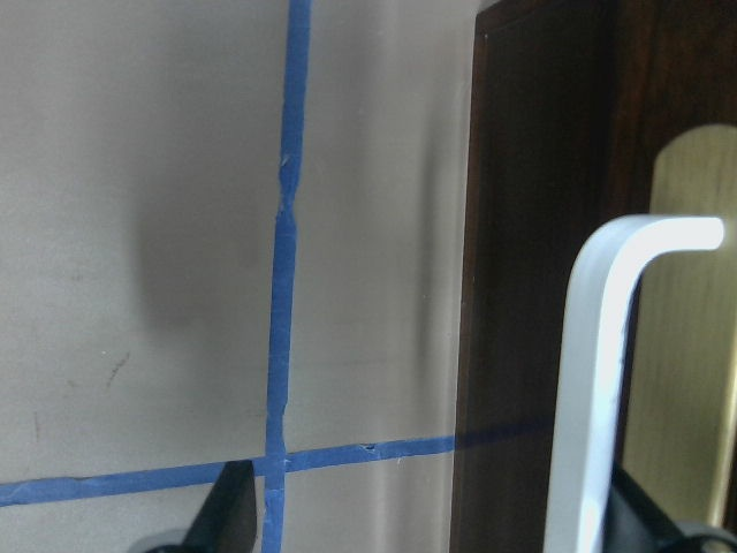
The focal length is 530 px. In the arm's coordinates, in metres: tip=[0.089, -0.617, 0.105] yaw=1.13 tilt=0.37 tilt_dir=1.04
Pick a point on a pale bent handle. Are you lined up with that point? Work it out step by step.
Pale bent handle: at (613, 259)
Going straight down, the gripper lands at: (314, 364)
Offset right in the picture ≈ 0.042 m
Offset up in the picture ≈ 0.064 m
Picture right, in the arm's axes = (cos(yaw), sin(yaw)) = (cos(1.13), sin(1.13)) = (0.427, 0.904)
Picture up, in the arm's axes = (-sin(yaw), cos(yaw)) = (-0.904, 0.427)
Move = offset right × picture right + offset up × picture up = 0.042 × (0.427, 0.904) + 0.064 × (-0.904, 0.427) = (-0.040, 0.065) m
Goal = tip + move = (0.089, -0.617) + (-0.040, 0.065) = (0.049, -0.552) m
Distance to move = √((-0.040)² + 0.065²) = 0.076 m
Lined up (within 0.02 m)? 0.076 ≥ 0.02, so no
